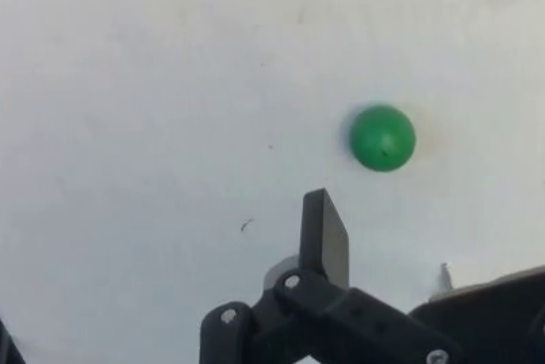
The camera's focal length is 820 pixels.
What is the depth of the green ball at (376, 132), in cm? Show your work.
Real span ≈ 4.4 cm
Opposite edges: (358, 114), (405, 161)
Apparent span = √((405 − 358)² + (161 − 114)²) = 66 px
Distance from the camera = focal length × real span ÷ apparent span = 820 × 4.4 ÷ 66 = 54.7 cm
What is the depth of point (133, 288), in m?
0.669
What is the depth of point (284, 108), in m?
0.561
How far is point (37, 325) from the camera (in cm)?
69.8
